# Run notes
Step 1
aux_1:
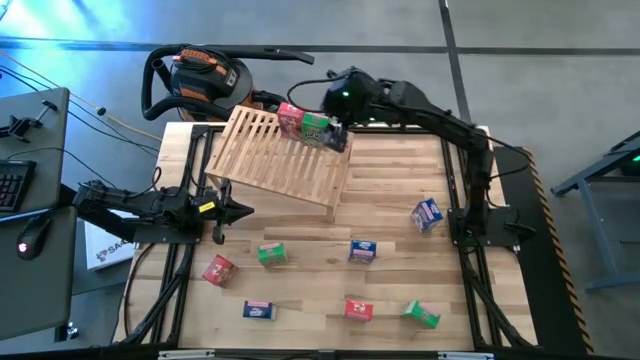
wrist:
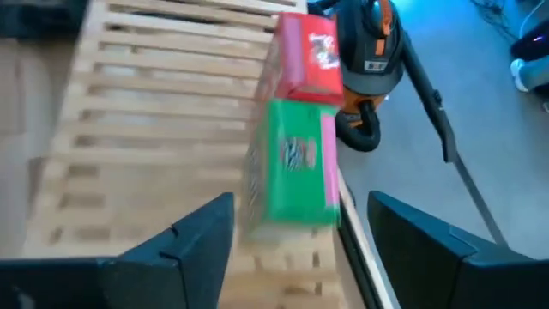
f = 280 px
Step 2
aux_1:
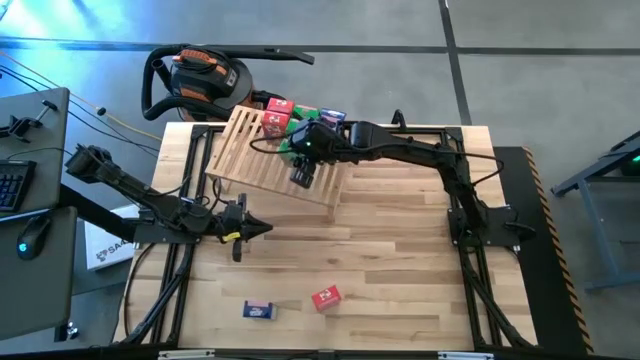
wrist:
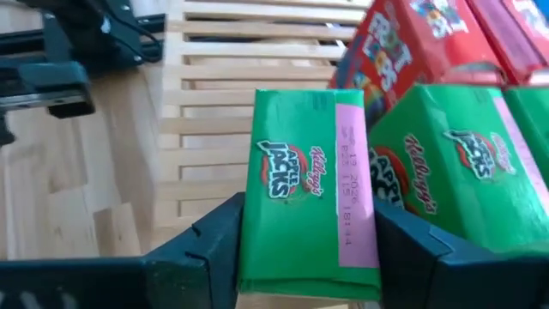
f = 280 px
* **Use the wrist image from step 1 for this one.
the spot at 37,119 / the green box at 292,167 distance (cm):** 43.1
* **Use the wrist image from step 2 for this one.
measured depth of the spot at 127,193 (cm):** 35.5
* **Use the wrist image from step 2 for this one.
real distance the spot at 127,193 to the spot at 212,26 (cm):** 23.5
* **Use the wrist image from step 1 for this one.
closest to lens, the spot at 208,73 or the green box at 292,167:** green box at 292,167
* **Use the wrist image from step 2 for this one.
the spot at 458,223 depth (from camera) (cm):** 8.8
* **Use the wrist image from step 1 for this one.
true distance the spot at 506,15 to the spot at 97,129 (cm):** 335.0
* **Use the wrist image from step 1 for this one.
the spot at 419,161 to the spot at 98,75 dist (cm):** 162.8
